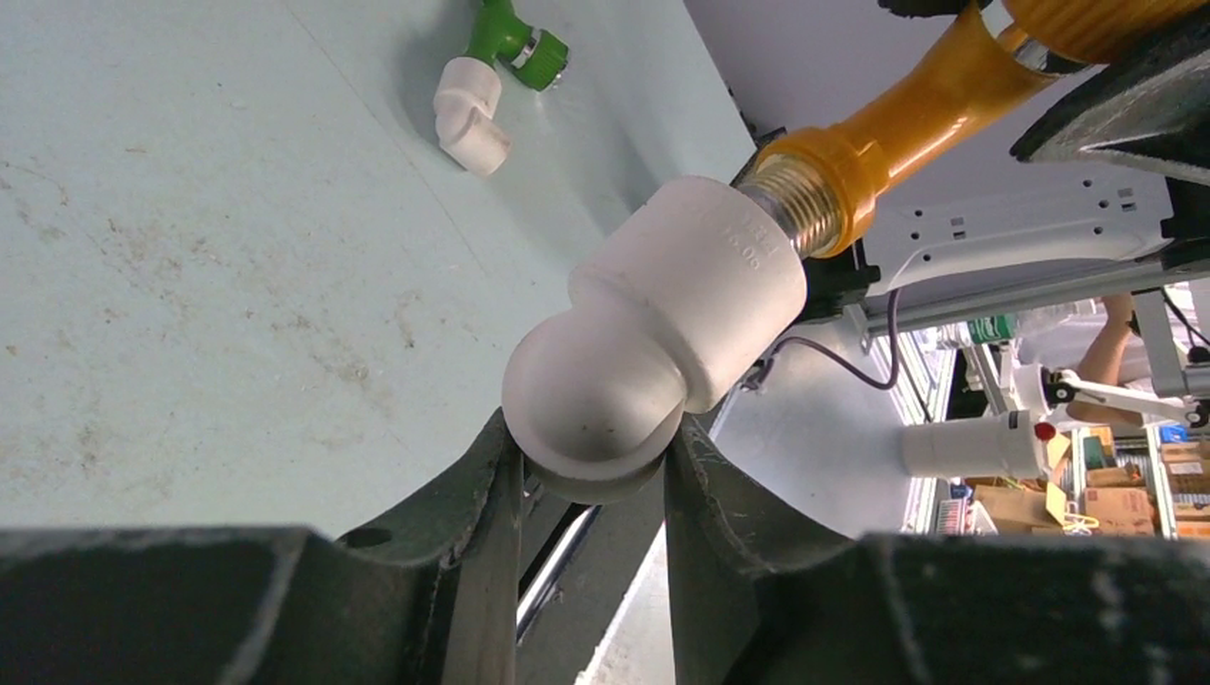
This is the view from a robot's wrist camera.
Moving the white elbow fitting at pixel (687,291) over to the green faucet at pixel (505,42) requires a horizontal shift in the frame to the left.
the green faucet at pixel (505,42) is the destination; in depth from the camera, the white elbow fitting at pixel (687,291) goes farther
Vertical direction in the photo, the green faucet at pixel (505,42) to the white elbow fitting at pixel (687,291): down.
